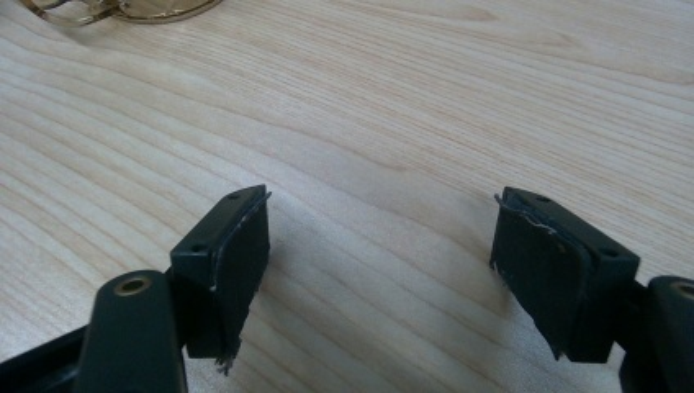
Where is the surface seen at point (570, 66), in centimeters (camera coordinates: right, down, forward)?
(9.2, -5.3, 14.5)

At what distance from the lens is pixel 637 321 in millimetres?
60

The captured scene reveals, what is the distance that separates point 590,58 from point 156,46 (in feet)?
0.601

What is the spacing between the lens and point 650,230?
110 millimetres

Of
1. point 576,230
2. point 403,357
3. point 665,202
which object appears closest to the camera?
point 576,230

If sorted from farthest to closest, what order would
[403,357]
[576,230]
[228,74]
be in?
[228,74] > [403,357] > [576,230]

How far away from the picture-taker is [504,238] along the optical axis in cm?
8.5

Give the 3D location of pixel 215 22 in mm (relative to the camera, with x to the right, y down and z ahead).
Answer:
(-59, -78, 159)

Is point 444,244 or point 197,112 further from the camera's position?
point 197,112

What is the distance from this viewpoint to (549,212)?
2.98 inches

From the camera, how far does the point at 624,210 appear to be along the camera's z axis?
0.371 ft

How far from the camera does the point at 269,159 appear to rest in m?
0.122

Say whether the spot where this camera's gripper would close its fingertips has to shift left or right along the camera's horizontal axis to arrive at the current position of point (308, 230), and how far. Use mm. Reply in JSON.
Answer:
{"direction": "left", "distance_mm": 20}

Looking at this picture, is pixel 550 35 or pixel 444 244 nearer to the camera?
pixel 444 244

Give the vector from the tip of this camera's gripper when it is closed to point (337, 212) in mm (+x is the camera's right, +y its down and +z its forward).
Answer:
(-11, -2, 0)

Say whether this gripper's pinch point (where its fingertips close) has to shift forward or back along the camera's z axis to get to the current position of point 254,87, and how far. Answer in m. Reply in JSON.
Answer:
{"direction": "forward", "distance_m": 0.027}

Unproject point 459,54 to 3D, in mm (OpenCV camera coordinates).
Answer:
(47, -59, 148)

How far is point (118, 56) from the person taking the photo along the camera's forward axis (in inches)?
5.82

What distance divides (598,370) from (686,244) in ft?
0.175

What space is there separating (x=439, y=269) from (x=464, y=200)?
25mm

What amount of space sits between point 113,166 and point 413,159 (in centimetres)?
10.3

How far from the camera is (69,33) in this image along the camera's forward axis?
15.5 cm

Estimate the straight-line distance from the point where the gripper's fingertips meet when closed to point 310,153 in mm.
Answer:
32

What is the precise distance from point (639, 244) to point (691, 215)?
0.023 metres

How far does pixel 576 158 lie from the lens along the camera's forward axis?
123 mm

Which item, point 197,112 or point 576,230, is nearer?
point 576,230

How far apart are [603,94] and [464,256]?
0.093 metres
